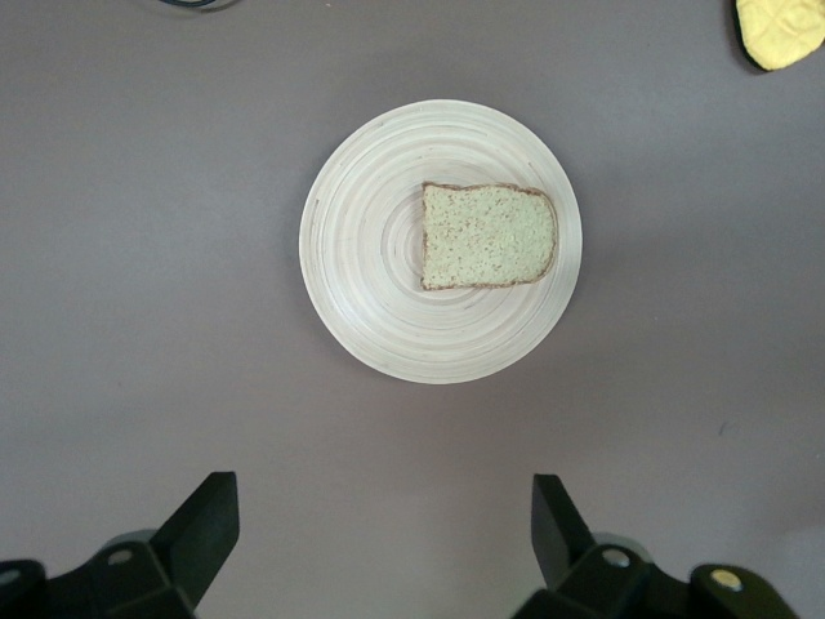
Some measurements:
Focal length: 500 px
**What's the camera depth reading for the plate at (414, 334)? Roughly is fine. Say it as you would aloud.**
Fifty-seven centimetres

